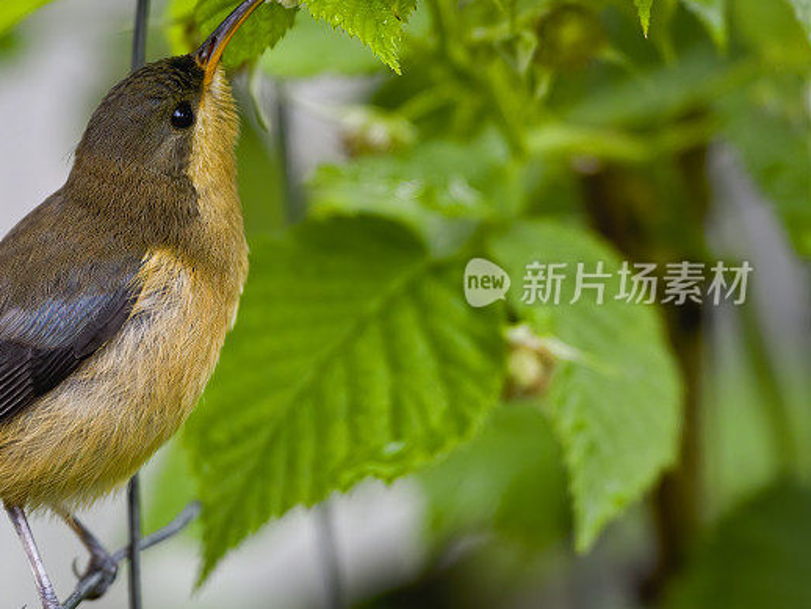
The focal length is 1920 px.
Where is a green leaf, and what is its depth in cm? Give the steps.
Location: (335, 374)
Opposite edges: (201, 575), (457, 268)
Size in pixels = sqrt((457 - 201)^2 + (575 - 268)^2) = 400 px
Actual size: about 7.0 cm
Depth = focal length * actual size / size in pixels = 1920 * 7.0 / 400 = 33.6 cm
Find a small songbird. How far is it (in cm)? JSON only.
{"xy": [60, 335], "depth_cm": 31.7}
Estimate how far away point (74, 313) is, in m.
0.317
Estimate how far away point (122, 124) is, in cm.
32.1
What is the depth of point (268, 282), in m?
0.350
